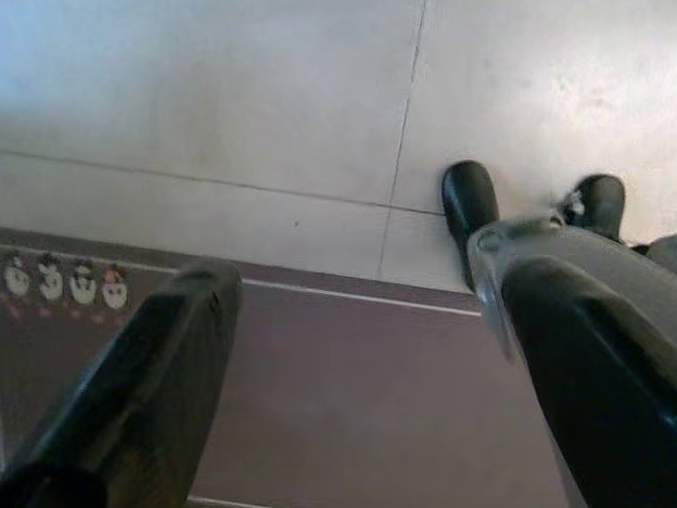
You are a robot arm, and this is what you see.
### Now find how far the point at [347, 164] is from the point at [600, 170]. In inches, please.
approximately 13.0 in

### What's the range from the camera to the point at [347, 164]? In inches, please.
approximately 23.6 in

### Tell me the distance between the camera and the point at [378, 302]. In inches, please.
approximately 25.7 in

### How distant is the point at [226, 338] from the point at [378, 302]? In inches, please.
approximately 22.6 in

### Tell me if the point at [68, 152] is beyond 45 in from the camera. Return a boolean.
false

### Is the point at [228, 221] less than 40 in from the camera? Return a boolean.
true

